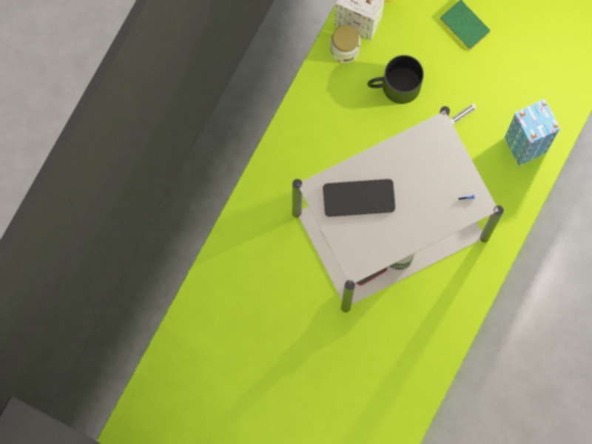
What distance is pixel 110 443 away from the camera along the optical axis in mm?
4269

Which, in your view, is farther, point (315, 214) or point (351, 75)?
point (351, 75)

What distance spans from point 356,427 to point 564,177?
1240 mm

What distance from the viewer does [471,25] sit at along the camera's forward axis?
442.7cm

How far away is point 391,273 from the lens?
4.338 m

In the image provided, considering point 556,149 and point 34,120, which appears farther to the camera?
point 34,120

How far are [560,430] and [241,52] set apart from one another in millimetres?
1277

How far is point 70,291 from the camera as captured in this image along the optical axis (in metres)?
4.595

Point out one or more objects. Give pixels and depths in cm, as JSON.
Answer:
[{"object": "jar", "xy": [345, 44], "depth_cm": 434.4}, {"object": "phone", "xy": [359, 197], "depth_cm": 406.4}]

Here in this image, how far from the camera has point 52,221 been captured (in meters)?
4.037

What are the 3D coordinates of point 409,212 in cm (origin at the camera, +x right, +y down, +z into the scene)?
(23.1, -2.0, 406.7)

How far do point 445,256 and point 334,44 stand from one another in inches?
20.47

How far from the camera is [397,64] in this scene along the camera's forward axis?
14.424 feet

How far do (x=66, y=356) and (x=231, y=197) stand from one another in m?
0.830

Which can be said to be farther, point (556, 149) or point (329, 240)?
point (556, 149)

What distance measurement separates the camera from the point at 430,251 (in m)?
4.347

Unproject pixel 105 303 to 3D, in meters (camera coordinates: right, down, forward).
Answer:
(-0.489, 0.210, 5.140)

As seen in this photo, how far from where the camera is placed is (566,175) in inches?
205.84
